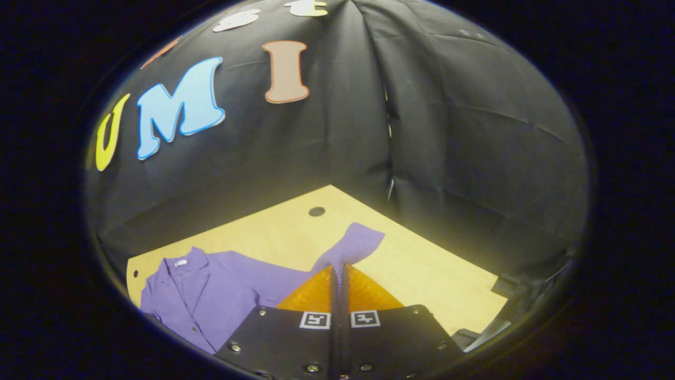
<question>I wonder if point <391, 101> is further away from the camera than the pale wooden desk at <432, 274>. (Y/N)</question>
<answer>Y</answer>
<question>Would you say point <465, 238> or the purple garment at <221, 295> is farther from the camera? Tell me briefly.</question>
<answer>point <465, 238></answer>
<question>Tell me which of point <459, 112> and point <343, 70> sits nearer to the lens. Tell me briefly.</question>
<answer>Pretty sure it's point <459, 112>.</answer>
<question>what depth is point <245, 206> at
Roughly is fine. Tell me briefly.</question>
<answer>Roughly 527 mm from the viewpoint.</answer>
